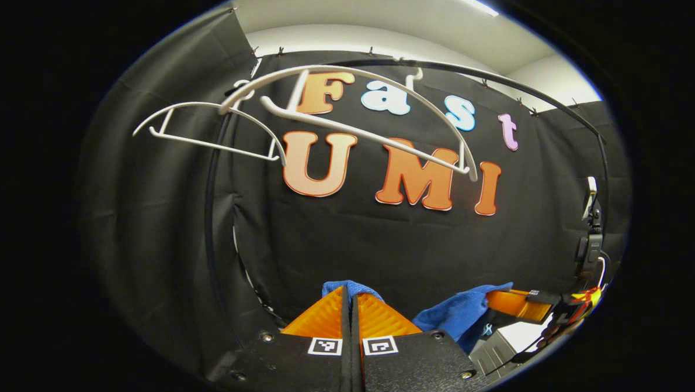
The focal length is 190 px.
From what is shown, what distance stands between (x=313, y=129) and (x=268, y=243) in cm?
69.9

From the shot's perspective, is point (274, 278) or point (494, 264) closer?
point (494, 264)

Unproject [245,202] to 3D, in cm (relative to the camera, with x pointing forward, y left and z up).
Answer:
(84.8, 52.1, -3.2)

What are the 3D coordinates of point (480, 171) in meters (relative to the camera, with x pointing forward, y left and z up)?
(0.704, -0.617, 0.134)

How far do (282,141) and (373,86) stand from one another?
0.554 metres

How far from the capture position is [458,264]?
2.384ft

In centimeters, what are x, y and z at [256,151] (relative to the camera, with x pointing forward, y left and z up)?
(83.9, 45.7, 25.5)

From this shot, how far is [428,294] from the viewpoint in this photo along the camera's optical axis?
760mm

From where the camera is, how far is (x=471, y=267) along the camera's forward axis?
2.314 ft

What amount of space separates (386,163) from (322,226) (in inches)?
17.47

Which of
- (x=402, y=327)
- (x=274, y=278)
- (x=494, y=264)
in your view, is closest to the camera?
(x=402, y=327)

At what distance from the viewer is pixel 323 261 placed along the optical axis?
883mm

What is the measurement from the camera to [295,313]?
921mm

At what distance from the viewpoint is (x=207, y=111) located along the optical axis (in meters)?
0.555

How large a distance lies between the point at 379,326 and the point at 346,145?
2.612 feet

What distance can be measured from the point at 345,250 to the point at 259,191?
1.783 feet

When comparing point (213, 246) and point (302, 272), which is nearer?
point (213, 246)

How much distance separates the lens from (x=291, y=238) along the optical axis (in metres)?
0.891

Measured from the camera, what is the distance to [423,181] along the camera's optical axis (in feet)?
2.514

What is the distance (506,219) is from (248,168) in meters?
1.325

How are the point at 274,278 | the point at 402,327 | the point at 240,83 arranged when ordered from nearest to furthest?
1. the point at 402,327
2. the point at 240,83
3. the point at 274,278

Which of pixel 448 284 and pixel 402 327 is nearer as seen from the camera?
pixel 402 327

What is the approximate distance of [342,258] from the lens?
86.5cm
